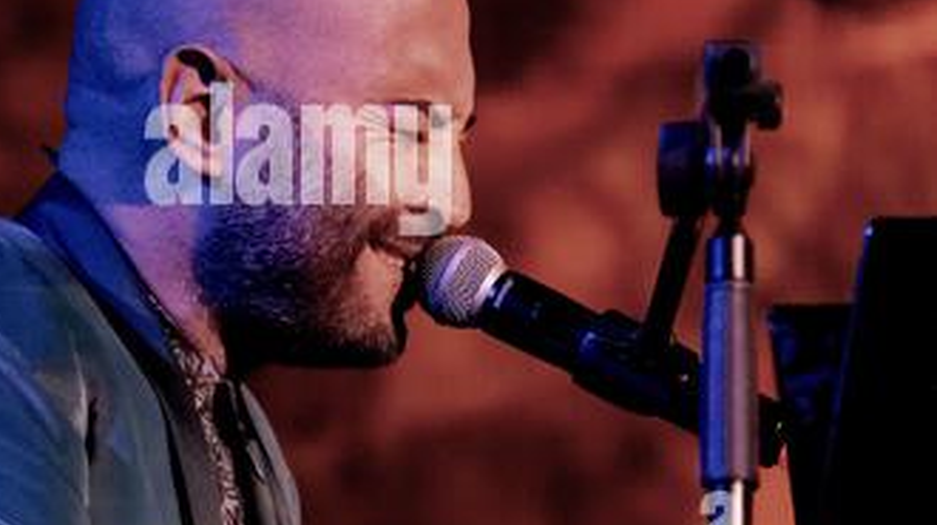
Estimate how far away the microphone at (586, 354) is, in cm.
343.6
